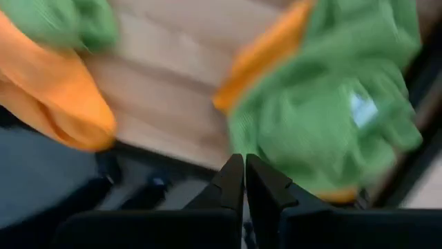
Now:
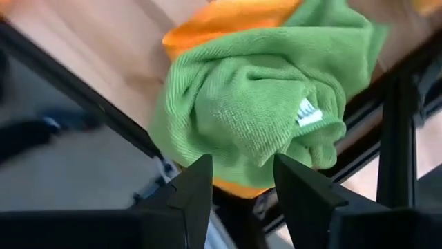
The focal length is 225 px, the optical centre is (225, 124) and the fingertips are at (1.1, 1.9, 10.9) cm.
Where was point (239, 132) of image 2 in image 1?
[305, 152]
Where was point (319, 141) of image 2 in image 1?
[390, 126]
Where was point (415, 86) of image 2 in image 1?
out of view
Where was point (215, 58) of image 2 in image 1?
[259, 102]
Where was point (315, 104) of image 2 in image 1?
[366, 94]
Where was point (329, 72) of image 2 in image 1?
[368, 57]
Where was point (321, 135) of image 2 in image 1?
[387, 121]
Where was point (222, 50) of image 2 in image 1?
[262, 93]
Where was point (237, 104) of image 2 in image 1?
[292, 131]
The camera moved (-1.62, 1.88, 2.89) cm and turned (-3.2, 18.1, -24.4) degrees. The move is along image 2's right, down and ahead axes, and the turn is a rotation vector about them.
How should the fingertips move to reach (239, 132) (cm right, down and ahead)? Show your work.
In image 1: (305, 152)
Lens distortion: small
With the camera's turn undone = (305, 152) rotated by (3.2, -18.1, 24.4) degrees = (218, 153)
Parallax in x = 218 - 239 = -21 px
Pixels from centre = 218 - 225 = -7 px
Depth = (focal length × move right - pixels from centre × move ahead) / parallax = (225 × (-1.62) - (-7) × 2.89) / (-21) = (-364.5 - (-20.23)) / (-21) = -344.27 / (-21) = 16.4 cm
Right of the camera = (x - centre x) × depth / focal length = (239 - 225) × 16.4 / 225 = 1.0 cm
Down from the camera = (y - centre y) × depth / focal length = (132 - 124) × 16.4 / 225 = 0.6 cm
Offset = (right, down, depth) - fingertips = (1.0, 0.6, 16.4) - (1.1, 1.9, 10.9) = (-0.1, -1.3, 5.5) cm
Would closing now pinch that exact spot? no
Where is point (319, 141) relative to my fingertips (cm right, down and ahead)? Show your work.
In image 1: (390, 126)
Lens distortion: small
With the camera's turn undone = (390, 126) rotated by (3.2, -18.1, 24.4) degrees = (290, 158)
Parallax in x = 290 - 319 = -29 px
Pixels from centre = 290 - 225 = 65 px
Depth = (focal length × move right - pixels from centre × move ahead) / parallax = (225 × (-1.62) - 65 × 2.89) / (-29) = (-364.5 - 187.85) / (-29) = -552.35 / (-29) = 19.0 cm
Right of the camera = (x - centre x) × depth / focal length = (319 - 225) × 19.0 / 225 = 7.9 cm
Down from the camera = (y - centre y) × depth / focal length = (141 - 124) × 19.0 / 225 = 1.4 cm
Offset = (right, down, depth) - fingertips = (7.9, 1.4, 19.0) - (1.1, 1.9, 10.9) = (6.8, -0.5, 8.1) cm
Would closing now pinch that exact spot? no
